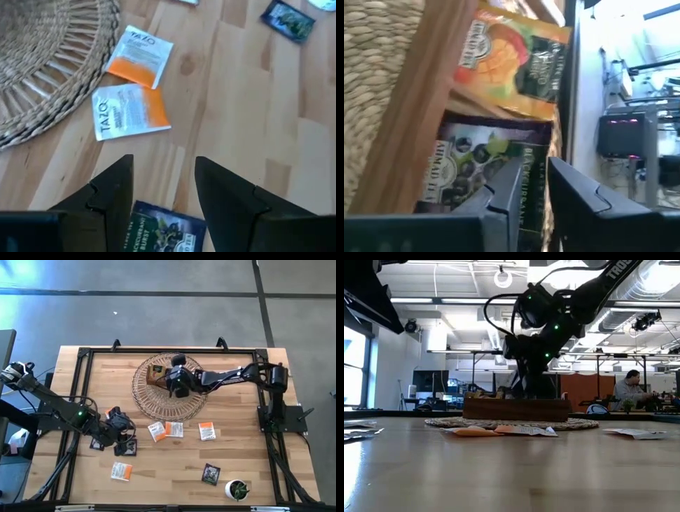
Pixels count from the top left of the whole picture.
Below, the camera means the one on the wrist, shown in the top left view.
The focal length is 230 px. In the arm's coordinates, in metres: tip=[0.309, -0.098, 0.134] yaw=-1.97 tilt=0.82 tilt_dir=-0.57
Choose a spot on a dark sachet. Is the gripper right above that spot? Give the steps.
Dark sachet: pixel (158, 234)
Where the gripper would land: (137, 203)
Gap right in the image ≈ 0.020 m
Gap up in the image ≈ -0.027 m
Image right, in the arm's axes = (cos(yaw), sin(yaw)) = (cos(-1.97), sin(-1.97)) = (-0.389, -0.921)
Image up, in the arm's axes = (-sin(yaw), cos(yaw)) = (0.921, -0.389)
Move = gap right × image right + gap up × image up = 0.020 × (-0.389, -0.921) + (-0.027) × (0.921, -0.389) = (-0.033, -0.008) m
Target = tip + move = (0.309, -0.098) + (-0.033, -0.008) = (0.276, -0.106) m
Distance to move = √((-0.033)² + (-0.008)²) = 0.034 m
Lined up (within 0.02 m)? 0.034 ≥ 0.02, so no
